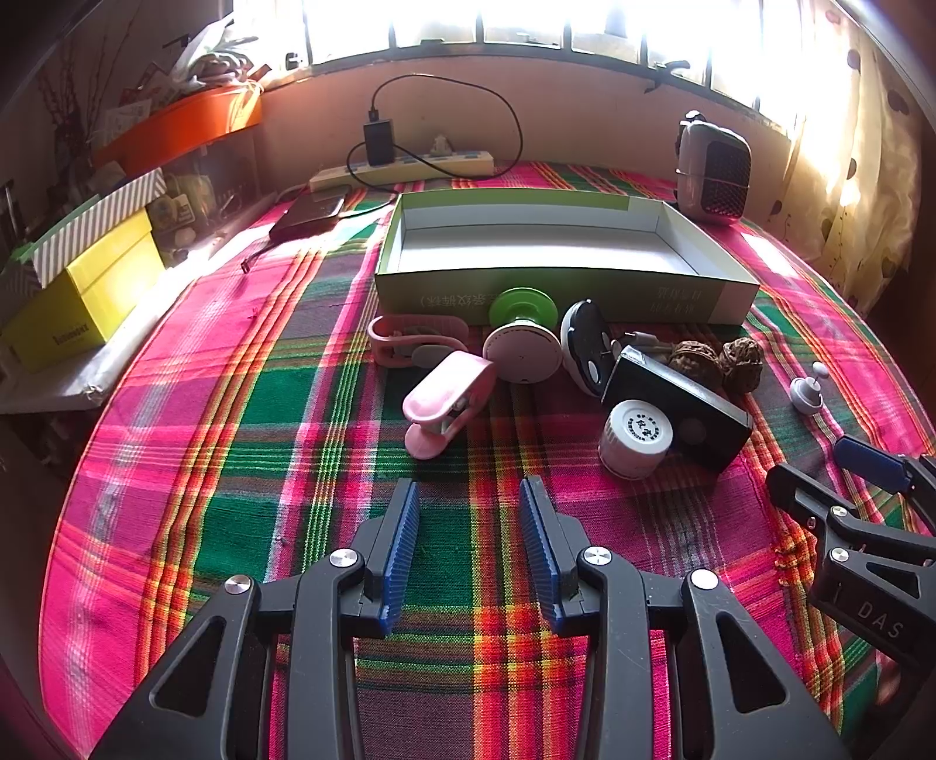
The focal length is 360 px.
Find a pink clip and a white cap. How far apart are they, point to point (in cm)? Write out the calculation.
Pink clip: pixel (456, 389), depth ≈ 13.2 cm
White cap: pixel (635, 442), depth ≈ 11.9 cm
Offset across the image ≈ 6.7 cm
Depth offset = 13.2 - 11.9 = 1.3 cm
Total distance = √(offset across the image² + depth offset²) = √(6.7² + 1.3²) = 6.8 cm
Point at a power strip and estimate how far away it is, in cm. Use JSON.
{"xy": [466, 162], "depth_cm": 40.4}
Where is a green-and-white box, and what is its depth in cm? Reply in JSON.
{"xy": [456, 249], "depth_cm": 25.3}
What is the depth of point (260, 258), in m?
0.275
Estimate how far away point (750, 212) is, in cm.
52.5
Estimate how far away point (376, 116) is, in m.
0.374
